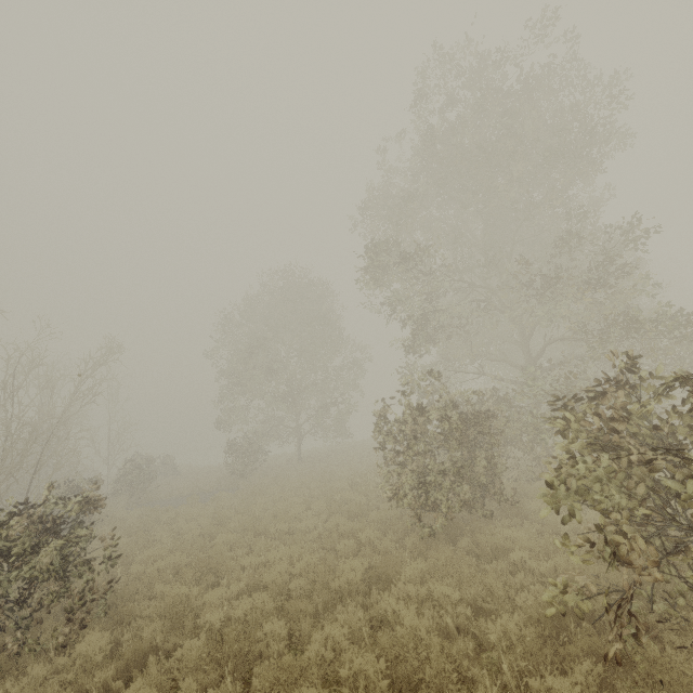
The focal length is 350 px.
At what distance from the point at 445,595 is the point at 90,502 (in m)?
8.05

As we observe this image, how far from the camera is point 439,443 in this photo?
28.9 feet

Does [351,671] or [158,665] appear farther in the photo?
[158,665]

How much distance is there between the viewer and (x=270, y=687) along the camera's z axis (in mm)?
4711

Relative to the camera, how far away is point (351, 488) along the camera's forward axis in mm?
14664

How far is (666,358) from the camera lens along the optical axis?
44.9 feet

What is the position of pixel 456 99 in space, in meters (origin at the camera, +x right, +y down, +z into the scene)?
(4.81, -10.84, 15.18)

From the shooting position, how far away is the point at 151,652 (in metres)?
6.05

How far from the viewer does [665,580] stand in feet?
15.7

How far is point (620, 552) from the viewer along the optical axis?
3836 millimetres

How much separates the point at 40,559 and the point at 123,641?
2146 mm

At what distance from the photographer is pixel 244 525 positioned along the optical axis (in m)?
12.4

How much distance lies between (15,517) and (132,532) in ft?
25.0

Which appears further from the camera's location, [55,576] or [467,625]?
[55,576]

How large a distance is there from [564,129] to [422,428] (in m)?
12.3

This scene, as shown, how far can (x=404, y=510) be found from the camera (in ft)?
37.6

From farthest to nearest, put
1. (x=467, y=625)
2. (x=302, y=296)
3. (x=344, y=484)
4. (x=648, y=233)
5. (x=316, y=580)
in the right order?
(x=302, y=296)
(x=344, y=484)
(x=648, y=233)
(x=316, y=580)
(x=467, y=625)

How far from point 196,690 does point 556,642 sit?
16.3ft

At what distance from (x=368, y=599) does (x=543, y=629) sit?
2955mm

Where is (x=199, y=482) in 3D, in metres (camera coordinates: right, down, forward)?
(-9.76, 9.04, 23.05)

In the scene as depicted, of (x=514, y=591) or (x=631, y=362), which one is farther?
(x=514, y=591)

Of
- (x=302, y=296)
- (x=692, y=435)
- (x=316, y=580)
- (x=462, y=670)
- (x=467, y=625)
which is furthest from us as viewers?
(x=302, y=296)
